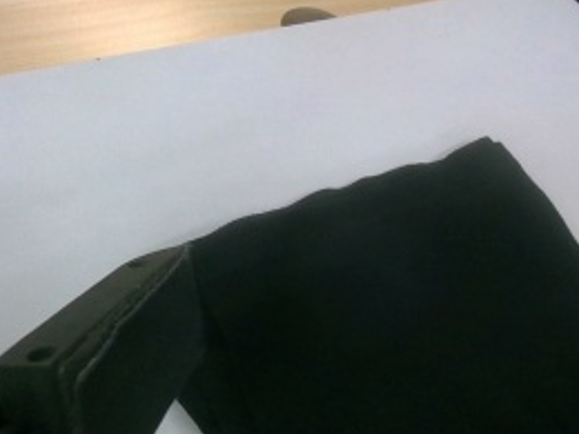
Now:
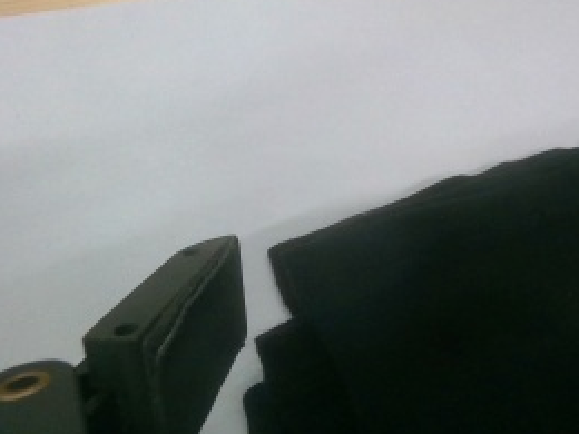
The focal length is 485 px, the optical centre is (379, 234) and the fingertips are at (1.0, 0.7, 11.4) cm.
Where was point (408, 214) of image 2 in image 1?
[287, 221]
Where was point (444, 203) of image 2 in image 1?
[315, 211]
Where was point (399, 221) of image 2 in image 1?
[277, 224]
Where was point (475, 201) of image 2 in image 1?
[339, 209]
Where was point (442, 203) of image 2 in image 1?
[313, 211]
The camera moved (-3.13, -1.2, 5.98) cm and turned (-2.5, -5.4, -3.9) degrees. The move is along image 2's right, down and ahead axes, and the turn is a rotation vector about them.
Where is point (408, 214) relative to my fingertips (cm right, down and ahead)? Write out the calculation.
Same point in image 1: (287, 221)
Lens distortion: small
Without the rotation = (287, 221) rotated by (2.5, 5.4, 3.9) degrees = (335, 195)
Parallax in x = 335 - 408 = -73 px
Pixels from centre = 335 - 379 = -44 px
Depth = (focal length × move right - pixels from centre × move ahead) / parallax = (485 × (-3.13) - (-44) × 5.98) / (-73) = (-1518.05 - (-263.12)) / (-73) = -1254.93 / (-73) = 17.2 cm
Right of the camera = (x - centre x) × depth / focal length = (408 - 379) × 17.2 / 485 = 1.0 cm
Down from the camera = (y - centre y) × depth / focal length = (214 - 234) × 17.2 / 485 = -0.7 cm
Offset = (right, down, depth) - fingertips = (1.0, -0.7, 17.2) - (1.0, 0.7, 11.4) = (0.0, -1.4, 5.8) cm
Between the fingers? no
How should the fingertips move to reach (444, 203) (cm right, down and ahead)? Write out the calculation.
Same point in image 1: (315, 211)
Lens distortion: small
Without the rotation = (315, 211) rotated by (2.5, 5.4, 3.9) degrees = (363, 187)
Parallax in x = 363 - 444 = -81 px
Pixels from centre = 363 - 379 = -16 px
Depth = (focal length × move right - pixels from centre × move ahead) / parallax = (485 × (-3.13) - (-16) × 5.98) / (-81) = (-1518.05 - (-95.68)) / (-81) = -1422.37 / (-81) = 17.6 cm
Right of the camera = (x - centre x) × depth / focal length = (444 - 379) × 17.6 / 485 = 2.4 cm
Down from the camera = (y - centre y) × depth / focal length = (203 - 234) × 17.6 / 485 = -1.1 cm
Offset = (right, down, depth) - fingertips = (2.4, -1.1, 17.6) - (1.0, 0.7, 11.4) = (1.4, -1.8, 6.2) cm
Between the fingers? no
